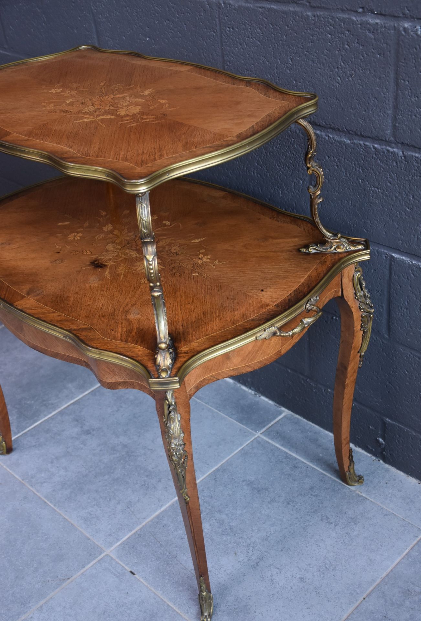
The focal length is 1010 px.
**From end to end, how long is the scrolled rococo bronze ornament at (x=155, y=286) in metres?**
About 0.3 m.

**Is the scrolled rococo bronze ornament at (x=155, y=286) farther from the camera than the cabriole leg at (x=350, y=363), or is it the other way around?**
The cabriole leg.

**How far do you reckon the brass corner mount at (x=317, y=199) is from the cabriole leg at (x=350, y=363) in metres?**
About 0.3 m.

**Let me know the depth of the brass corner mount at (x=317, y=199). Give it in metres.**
About 1.7 m.

